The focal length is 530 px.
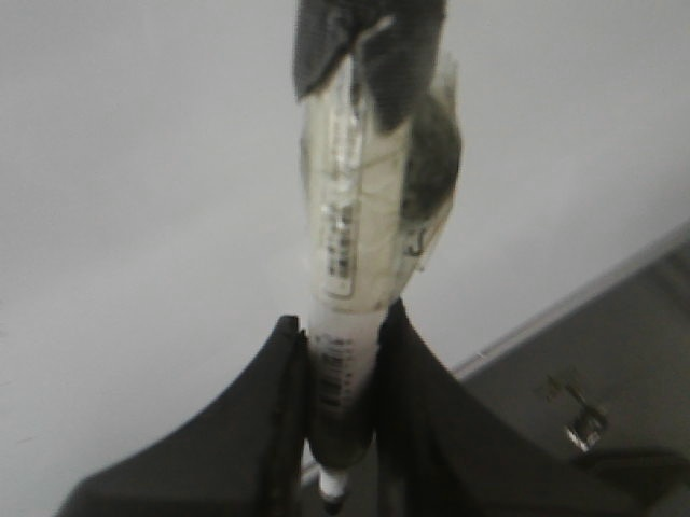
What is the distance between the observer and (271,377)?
0.278 ft

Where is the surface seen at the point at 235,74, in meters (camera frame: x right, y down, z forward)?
(-0.051, -0.074, 0.245)

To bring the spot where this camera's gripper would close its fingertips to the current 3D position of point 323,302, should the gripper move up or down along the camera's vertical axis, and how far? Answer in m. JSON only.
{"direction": "up", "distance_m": 0.022}

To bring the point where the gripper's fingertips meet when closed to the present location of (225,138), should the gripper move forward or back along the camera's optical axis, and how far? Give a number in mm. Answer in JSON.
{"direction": "forward", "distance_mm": 140}

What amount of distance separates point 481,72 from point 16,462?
328 mm

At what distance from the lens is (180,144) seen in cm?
24.9

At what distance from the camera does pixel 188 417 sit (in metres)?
0.318

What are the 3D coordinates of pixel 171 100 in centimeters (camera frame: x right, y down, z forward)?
(-7.8, -6.1, 23.9)

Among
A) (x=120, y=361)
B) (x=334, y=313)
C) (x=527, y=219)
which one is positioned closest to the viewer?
(x=334, y=313)

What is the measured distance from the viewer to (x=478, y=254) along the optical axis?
354mm

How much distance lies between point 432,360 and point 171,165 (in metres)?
0.194

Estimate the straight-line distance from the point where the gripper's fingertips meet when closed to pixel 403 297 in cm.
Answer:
23.1

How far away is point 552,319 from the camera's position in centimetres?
41.1

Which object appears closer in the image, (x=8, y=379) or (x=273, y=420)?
(x=273, y=420)

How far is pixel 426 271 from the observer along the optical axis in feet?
1.123

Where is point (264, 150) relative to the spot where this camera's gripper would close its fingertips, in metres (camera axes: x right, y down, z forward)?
(-0.040, -0.076, 0.150)

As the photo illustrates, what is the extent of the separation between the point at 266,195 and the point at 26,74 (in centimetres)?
11.5

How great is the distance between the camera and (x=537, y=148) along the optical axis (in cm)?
33.4

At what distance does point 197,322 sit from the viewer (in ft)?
0.960

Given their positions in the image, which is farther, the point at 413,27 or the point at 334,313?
the point at 334,313

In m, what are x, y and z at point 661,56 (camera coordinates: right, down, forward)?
(0.200, -0.115, 0.341)

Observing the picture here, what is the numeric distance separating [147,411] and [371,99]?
0.285 m

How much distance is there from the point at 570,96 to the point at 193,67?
0.731 feet

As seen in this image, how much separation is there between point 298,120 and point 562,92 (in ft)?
0.544

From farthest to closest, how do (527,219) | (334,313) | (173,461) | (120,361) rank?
(527,219) → (120,361) → (334,313) → (173,461)

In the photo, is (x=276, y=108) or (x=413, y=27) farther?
(x=276, y=108)

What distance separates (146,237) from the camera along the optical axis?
262mm
